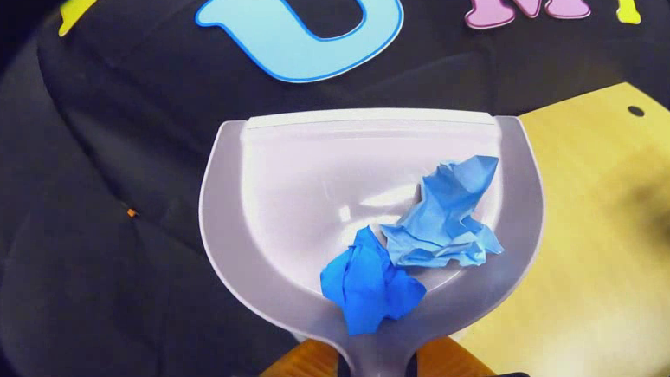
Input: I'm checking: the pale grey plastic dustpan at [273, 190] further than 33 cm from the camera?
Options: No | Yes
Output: No
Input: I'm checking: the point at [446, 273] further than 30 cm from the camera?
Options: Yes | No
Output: No
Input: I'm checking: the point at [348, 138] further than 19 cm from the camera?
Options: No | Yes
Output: No
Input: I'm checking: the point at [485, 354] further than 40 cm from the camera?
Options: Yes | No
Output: No
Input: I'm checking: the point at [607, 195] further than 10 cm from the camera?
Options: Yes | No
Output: Yes
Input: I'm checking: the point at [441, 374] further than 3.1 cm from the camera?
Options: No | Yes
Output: Yes
